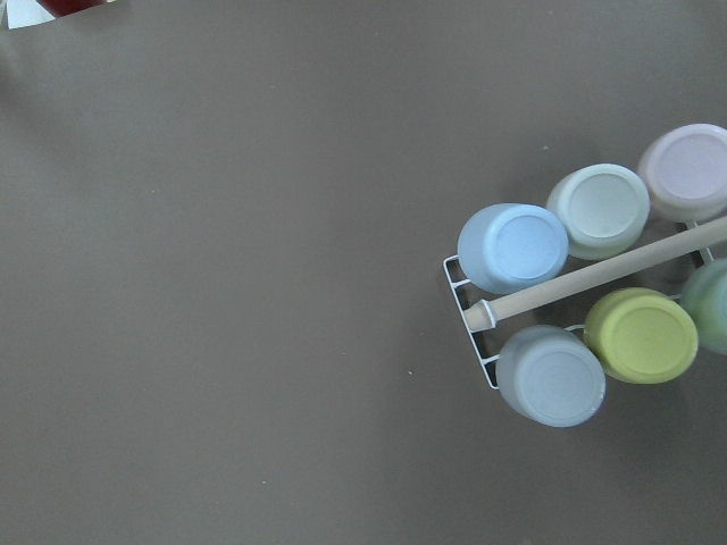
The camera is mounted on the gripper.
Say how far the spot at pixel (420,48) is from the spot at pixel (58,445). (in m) Approximately 0.564 meters.
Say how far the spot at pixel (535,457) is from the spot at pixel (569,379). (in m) Approximately 0.178 meters.
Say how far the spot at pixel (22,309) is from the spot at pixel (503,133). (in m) Approximately 0.547 meters.
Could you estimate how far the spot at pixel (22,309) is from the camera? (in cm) It's 57.6 centimeters away.
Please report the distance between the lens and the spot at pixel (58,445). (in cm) That's 55.0 centimeters.
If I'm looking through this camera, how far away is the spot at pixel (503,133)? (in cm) 53.2 centimeters, roughly.
